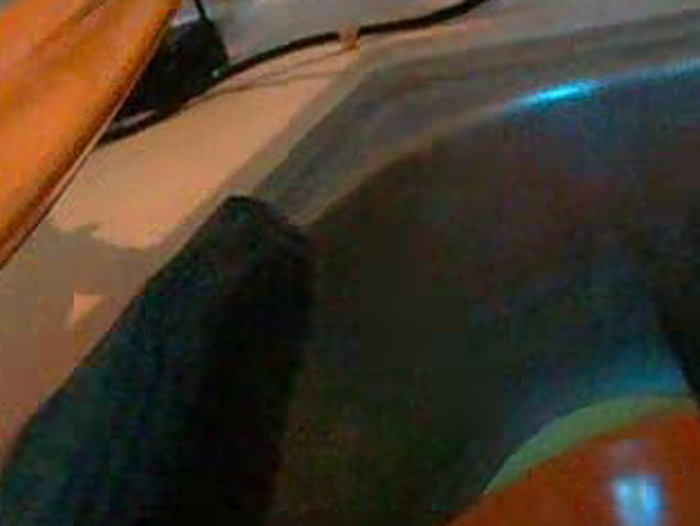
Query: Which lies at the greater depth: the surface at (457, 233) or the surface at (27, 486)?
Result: the surface at (457, 233)
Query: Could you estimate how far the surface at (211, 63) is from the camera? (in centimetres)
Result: approximately 53.1cm
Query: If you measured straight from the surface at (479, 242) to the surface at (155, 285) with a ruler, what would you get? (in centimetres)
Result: approximately 29.6cm
